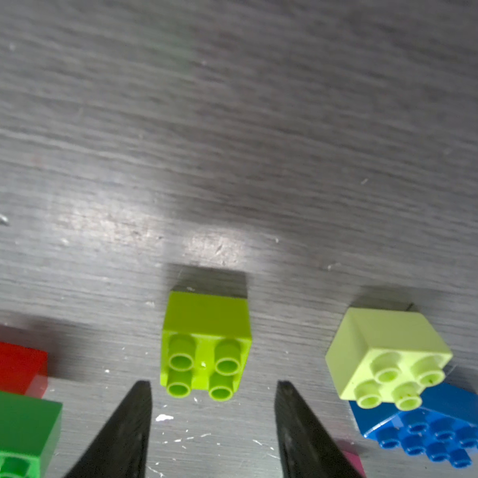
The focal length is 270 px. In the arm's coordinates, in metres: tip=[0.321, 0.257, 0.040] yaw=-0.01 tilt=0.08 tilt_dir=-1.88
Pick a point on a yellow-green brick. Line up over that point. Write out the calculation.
Yellow-green brick: at (206, 343)
Where the gripper would land: (222, 380)
Error right in the picture ≈ -0.005 m
Error up in the picture ≈ 0.016 m
Picture right, in the arm's axes = (cos(yaw), sin(yaw)) = (cos(-0.01), sin(-0.01)) = (1.000, -0.010)
Picture up, in the arm's axes = (-sin(yaw), cos(yaw)) = (0.010, 1.000)
Move = error right * picture right + error up * picture up = -0.005 * (1.000, -0.010) + 0.016 * (0.010, 1.000) = (-0.005, 0.016) m
Goal = tip + move = (0.321, 0.257) + (-0.005, 0.016) = (0.316, 0.273) m
Distance to move = sqrt((-0.005)^2 + 0.016^2) = 0.017 m
Already lined up (within 0.02 m)? 0.017 < 0.02, so yes
